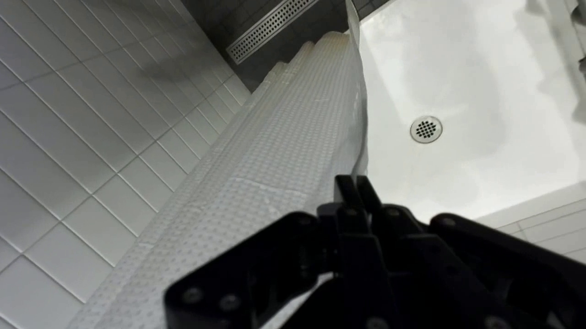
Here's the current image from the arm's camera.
How far away from the viewer does the dark tiled floor at <219, 23> sit? Answer: Roughly 122.9 centimetres
Would you say the white shower floor at <471, 91> or the spot at <84, 45> is farther from the camera? Answer: The white shower floor at <471, 91>
Checking: how far is the spot at <432, 64> from my camera right now? Answer: Roughly 115.8 centimetres
Report the depth value at the spot at <143, 222>. Answer: Roughly 69.3 centimetres
